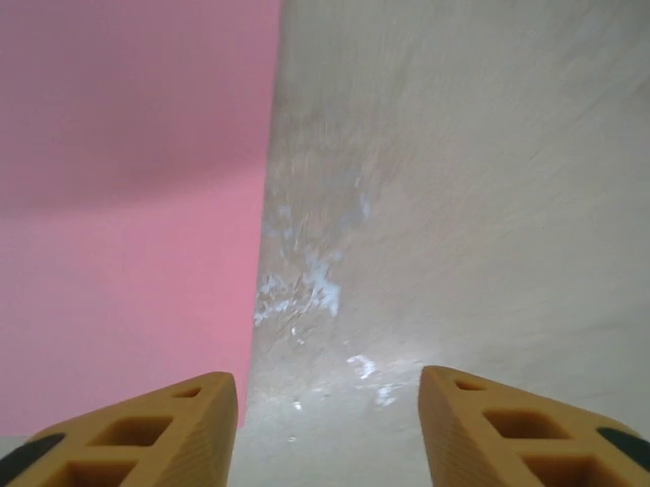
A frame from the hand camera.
In end-effector coordinates, the vertical delta from the gripper's pointing axis to the paper located at (122, 203) is 1.7 cm up.
The left/right gap between the gripper fingers and the paper located at (122, 203) measures 8.0 cm left.
Looking down the gripper's axis, the fingertips are behind the paper located at (122, 203) by 7.7 cm.
